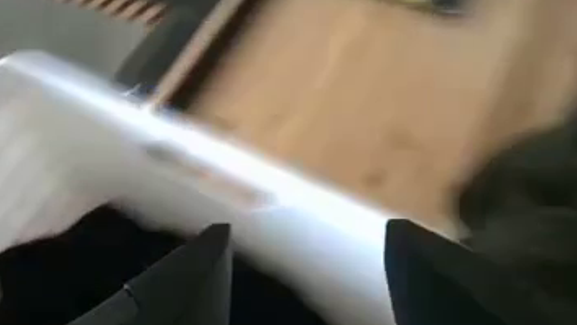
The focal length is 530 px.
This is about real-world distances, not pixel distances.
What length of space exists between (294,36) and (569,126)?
31.2 cm

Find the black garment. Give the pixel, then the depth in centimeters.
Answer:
[88,286], 37.1 centimeters

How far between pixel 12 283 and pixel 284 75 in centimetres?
34.1

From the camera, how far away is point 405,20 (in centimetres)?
61.2

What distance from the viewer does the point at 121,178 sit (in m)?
0.357

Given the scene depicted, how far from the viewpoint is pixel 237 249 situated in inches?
14.33

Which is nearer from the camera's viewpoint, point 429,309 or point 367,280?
point 429,309

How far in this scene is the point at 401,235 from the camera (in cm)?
9.8

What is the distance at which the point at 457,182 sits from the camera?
0.511 m

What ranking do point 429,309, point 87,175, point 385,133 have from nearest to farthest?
1. point 429,309
2. point 87,175
3. point 385,133

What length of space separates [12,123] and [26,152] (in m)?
0.028

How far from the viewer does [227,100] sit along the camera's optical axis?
1.856 feet

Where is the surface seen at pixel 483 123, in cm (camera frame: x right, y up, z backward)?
(19.5, 4.0, -54.2)

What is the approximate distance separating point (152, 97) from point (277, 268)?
27.5cm

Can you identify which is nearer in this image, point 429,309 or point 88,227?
point 429,309

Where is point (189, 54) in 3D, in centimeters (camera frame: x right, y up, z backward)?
(-10.8, 11.8, -56.9)

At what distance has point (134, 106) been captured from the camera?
11.70 inches

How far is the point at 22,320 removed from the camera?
0.355m
